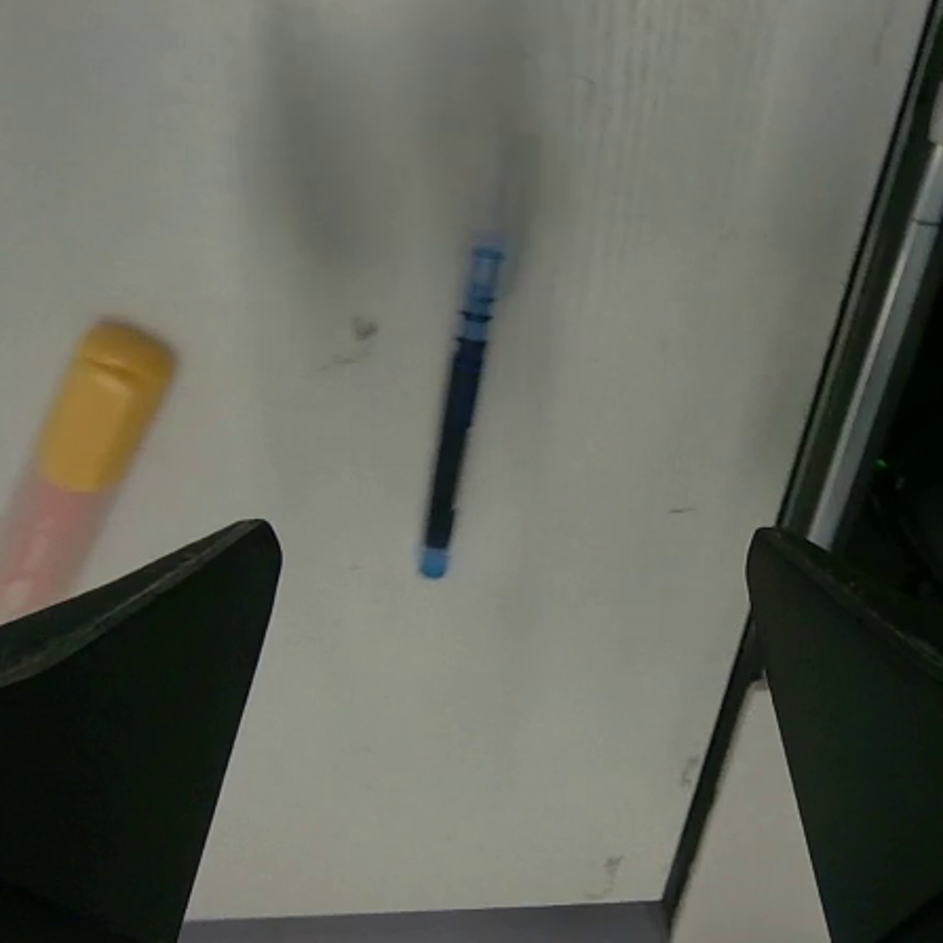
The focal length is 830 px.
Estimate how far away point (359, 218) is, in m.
0.214
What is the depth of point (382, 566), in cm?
27.3
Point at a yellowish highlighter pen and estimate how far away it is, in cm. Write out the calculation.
Location: (119, 374)
Endpoints: (29, 466), (110, 501)
Size in the image = √((110 − 29)² + (501 − 466)²) = 88 px
Physical size ≈ 2.5 cm
Depth = focal length × physical size ÷ size in the image = 830 × 2.5 ÷ 88 = 23.6 cm
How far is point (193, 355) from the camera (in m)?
0.228
